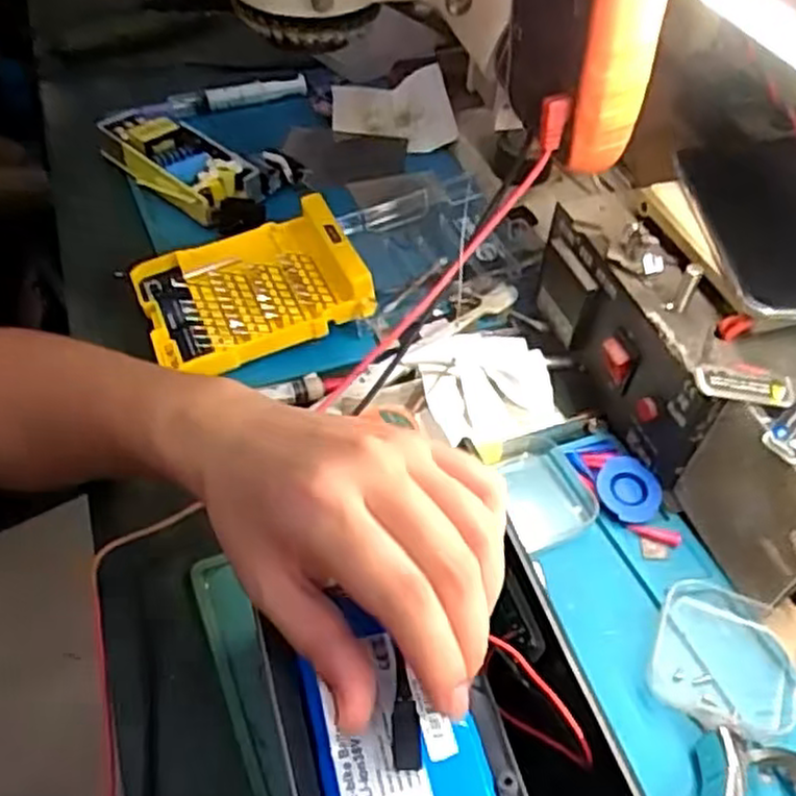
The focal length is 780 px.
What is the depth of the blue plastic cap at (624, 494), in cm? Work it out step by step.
Opposite edges: (628, 456), (628, 525)
True size ~ 3.7 cm
Apparent size = 525 - 456 = 69 px
Distance = focal length * true size / apparent size = 780 * 3.7 / 69 = 41.8 cm
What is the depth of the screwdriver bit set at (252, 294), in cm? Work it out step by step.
Opposite edges: (149, 339), (360, 255)
True size ~ 14.3 cm
Apparent size = sqrt((360 - 149)**2 + (339 - 255)**2) = 227 px
Distance = focal length * true size / apparent size = 780 * 14.3 / 227 = 49.1 cm
